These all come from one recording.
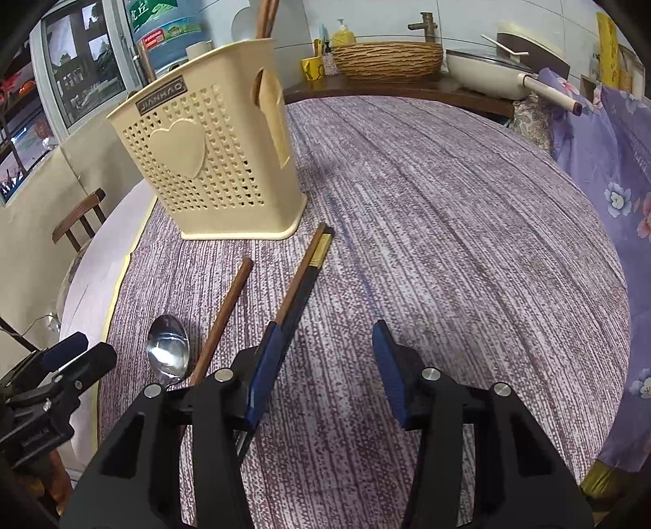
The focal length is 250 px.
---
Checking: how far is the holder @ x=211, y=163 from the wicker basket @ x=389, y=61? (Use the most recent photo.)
66.8 centimeters.
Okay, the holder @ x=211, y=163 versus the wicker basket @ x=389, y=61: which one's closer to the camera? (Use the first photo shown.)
The holder.
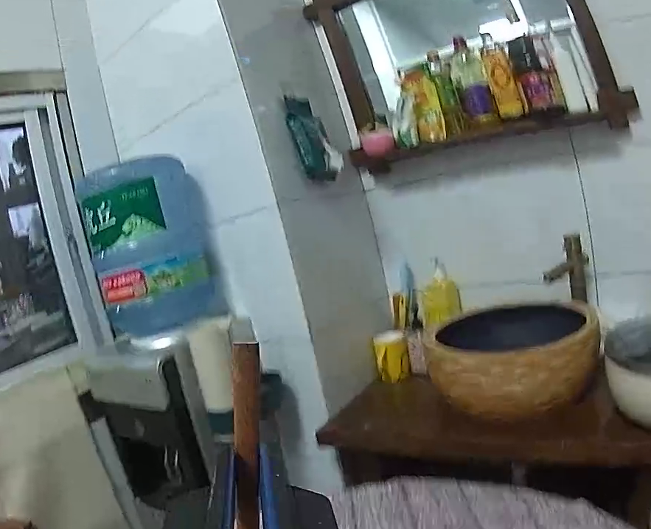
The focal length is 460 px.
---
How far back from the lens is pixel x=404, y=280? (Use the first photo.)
16.0 centimeters.
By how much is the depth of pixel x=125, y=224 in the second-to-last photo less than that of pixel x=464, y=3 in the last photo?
70.1 centimeters.
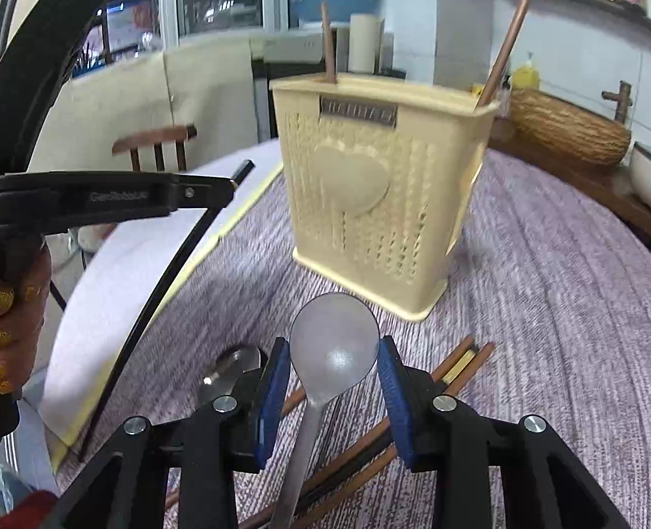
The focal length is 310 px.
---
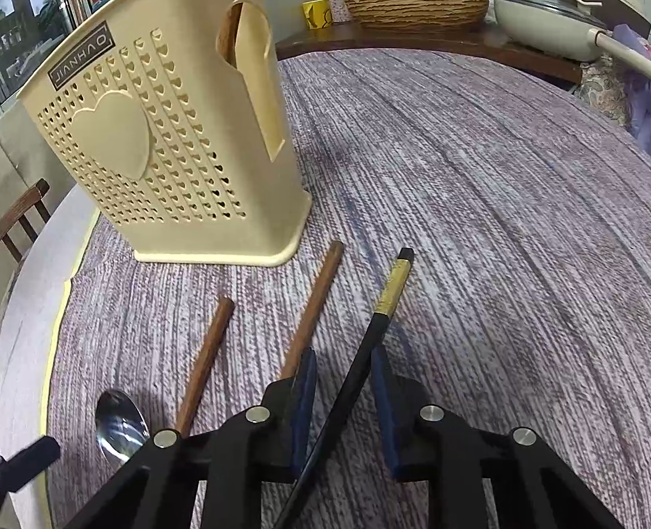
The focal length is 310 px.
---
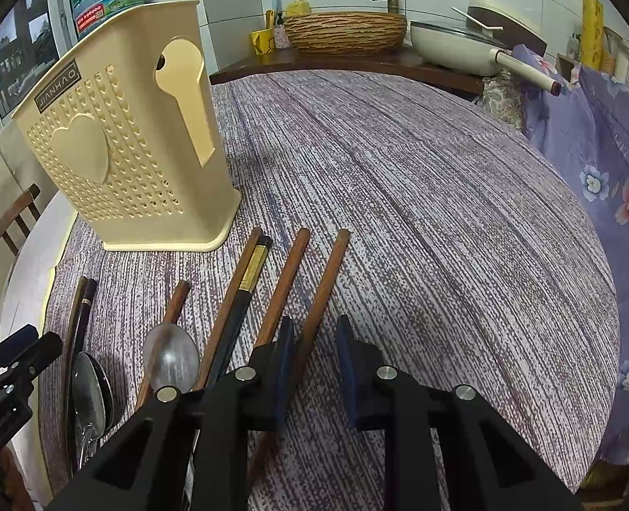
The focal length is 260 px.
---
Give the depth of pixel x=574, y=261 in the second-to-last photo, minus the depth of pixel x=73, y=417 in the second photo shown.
-80.3 centimeters.
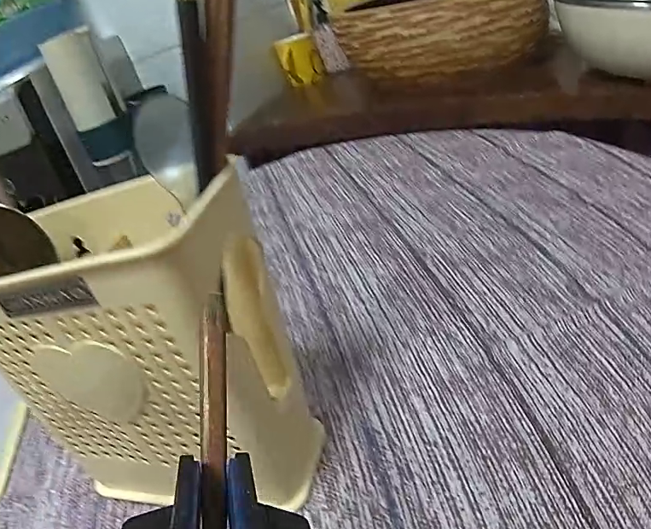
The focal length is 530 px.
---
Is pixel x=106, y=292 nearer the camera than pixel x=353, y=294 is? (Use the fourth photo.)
No.
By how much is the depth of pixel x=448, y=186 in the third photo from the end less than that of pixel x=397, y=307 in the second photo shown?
103.2 centimeters.
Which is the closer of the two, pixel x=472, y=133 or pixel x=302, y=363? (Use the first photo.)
Pixel x=302, y=363.
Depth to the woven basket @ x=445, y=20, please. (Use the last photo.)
67.1 centimeters.
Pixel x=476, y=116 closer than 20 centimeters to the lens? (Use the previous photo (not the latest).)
No.
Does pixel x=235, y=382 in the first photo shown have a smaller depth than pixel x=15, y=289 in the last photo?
Yes.
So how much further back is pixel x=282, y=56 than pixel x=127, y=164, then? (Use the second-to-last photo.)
54.4 centimeters.
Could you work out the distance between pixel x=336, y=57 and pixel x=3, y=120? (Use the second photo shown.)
90.0 centimeters.
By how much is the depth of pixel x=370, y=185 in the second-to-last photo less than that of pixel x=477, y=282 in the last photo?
15.4 centimeters.
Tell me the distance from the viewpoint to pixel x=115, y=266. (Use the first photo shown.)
23.2 centimeters.
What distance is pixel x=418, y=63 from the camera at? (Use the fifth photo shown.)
50.9 centimeters.
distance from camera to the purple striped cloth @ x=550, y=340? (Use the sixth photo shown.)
28.4 centimeters.
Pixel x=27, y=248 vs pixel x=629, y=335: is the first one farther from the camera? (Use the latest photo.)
No.
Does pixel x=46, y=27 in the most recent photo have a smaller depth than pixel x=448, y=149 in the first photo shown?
No.
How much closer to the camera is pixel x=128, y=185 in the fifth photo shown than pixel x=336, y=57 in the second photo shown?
106.0 centimeters.
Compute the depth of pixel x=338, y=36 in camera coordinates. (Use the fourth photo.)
60.9 centimeters.
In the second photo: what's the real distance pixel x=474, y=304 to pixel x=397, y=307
21.0 centimeters.
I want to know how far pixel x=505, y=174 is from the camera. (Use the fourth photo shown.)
18.6 centimeters.
